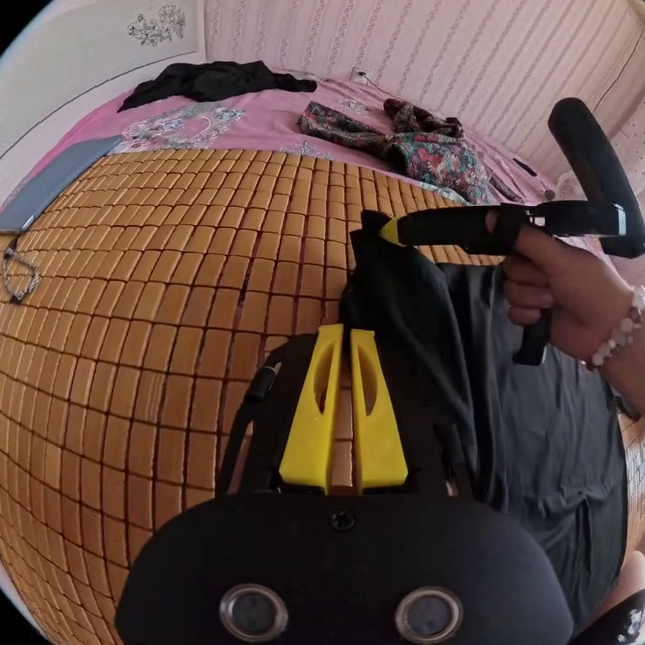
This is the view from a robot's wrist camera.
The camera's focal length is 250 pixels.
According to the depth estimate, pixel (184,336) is 0.176 m from the camera.
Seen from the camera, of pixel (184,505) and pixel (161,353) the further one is pixel (161,353).
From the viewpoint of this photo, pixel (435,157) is 0.350 m away.
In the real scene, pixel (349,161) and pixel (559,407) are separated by 0.481 m, point to point.
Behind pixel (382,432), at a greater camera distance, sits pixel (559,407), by 0.140 m.
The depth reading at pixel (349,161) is 0.358 m.
